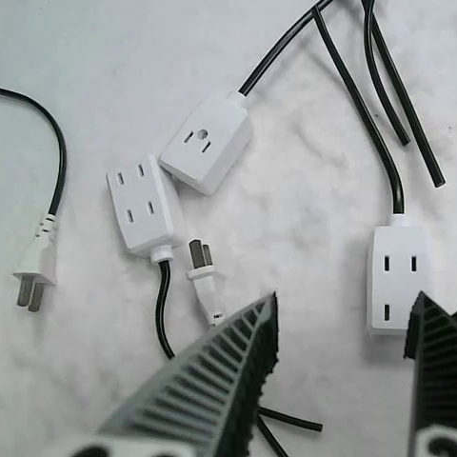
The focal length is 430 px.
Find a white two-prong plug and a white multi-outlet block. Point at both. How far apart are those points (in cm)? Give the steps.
White two-prong plug: at (34, 271), depth ≈ 20.2 cm
White multi-outlet block: at (143, 190), depth ≈ 20.1 cm
Difference in the image plane ≈ 6.3 cm
Depth difference = 20.2 − 20.1 = 0.1 cm
Total distance = √(difference in the image plane² + depth difference²) = √(6.3² + 0.1²) = 6.3 cm
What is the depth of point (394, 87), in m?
0.208
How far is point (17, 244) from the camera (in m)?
0.226
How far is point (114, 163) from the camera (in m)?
0.225
